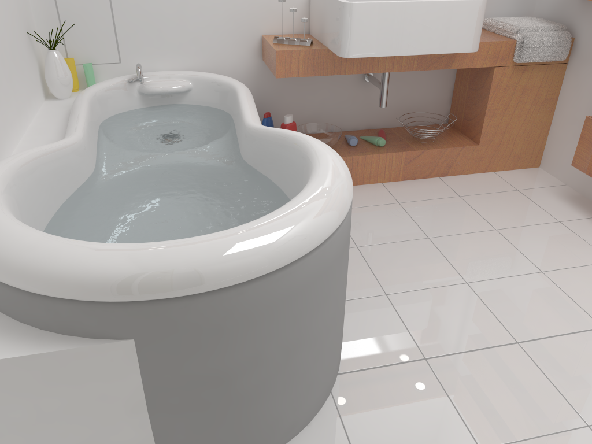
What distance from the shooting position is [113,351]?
3.34 feet

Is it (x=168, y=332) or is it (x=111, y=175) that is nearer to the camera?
(x=168, y=332)

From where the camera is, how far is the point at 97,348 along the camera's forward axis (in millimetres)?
1006

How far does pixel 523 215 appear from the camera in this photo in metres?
2.44

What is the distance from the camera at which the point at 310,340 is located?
4.13 feet

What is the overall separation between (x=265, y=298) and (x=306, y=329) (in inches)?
7.9

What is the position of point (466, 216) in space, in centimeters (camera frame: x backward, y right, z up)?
(-244, 81, 3)

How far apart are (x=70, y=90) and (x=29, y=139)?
50cm

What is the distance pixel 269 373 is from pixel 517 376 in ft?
2.80

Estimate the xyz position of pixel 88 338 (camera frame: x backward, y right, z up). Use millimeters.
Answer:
(-1016, -411, -231)

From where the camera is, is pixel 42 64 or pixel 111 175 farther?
pixel 42 64

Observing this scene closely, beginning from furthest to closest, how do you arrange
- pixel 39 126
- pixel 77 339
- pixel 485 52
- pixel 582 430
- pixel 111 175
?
pixel 485 52
pixel 39 126
pixel 111 175
pixel 582 430
pixel 77 339

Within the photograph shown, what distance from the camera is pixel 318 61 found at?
2330mm

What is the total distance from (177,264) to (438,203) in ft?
6.02

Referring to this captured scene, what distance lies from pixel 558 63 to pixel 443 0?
2.90 feet

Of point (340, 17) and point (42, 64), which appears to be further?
point (42, 64)

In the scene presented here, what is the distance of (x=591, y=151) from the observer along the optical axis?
234 centimetres

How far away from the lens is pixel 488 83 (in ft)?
8.58

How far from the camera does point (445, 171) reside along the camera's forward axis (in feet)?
9.18

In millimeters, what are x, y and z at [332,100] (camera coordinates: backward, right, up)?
(-2823, 202, 667)

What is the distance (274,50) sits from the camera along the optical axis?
2299mm

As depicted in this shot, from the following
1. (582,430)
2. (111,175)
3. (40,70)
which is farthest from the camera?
(40,70)

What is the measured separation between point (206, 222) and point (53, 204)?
18.9 inches
